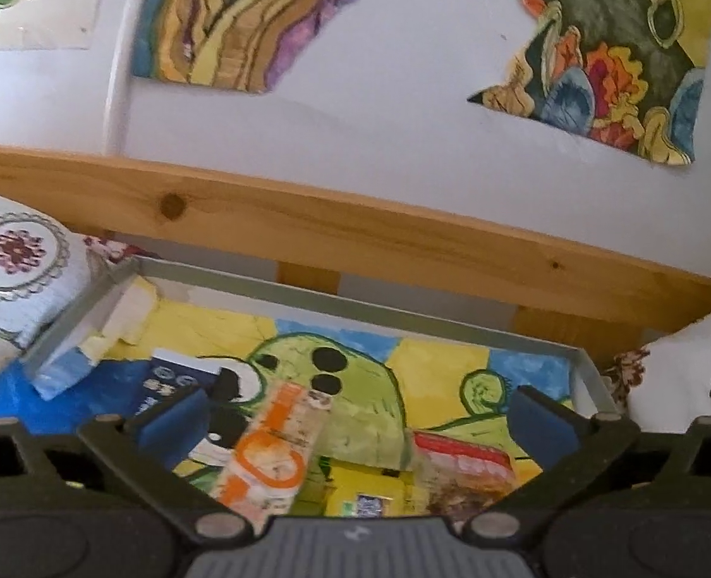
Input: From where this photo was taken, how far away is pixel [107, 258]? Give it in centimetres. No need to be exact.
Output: 31 cm
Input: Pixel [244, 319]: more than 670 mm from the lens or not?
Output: Nope
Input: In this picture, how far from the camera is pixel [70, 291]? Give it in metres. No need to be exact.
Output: 0.26 m
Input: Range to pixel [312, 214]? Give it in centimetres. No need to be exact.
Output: 32 cm
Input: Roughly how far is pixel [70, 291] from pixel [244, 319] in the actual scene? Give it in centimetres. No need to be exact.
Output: 12 cm
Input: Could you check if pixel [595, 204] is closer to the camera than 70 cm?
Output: Yep
